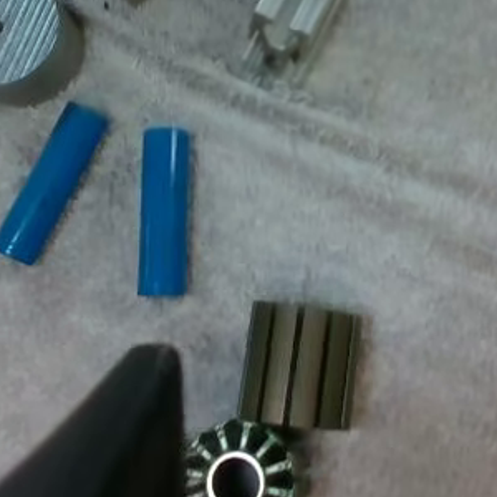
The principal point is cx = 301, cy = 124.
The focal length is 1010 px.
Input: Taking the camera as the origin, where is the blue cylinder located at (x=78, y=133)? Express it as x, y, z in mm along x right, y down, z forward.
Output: (-87, 3, 393)
